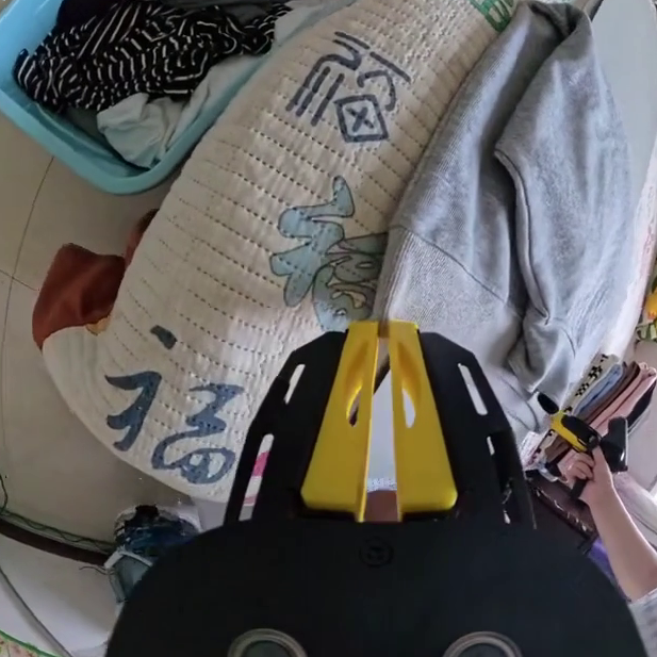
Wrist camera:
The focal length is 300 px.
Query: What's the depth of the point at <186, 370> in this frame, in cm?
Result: Looks like 15.9 cm.
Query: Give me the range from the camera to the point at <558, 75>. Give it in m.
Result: Estimated at 0.138 m.
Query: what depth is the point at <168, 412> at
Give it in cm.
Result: The depth is 16.2 cm.
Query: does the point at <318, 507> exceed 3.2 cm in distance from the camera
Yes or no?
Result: Yes
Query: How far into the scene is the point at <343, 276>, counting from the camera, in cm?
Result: 16.9 cm or so.
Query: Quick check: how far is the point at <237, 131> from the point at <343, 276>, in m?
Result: I'd say 0.103 m.
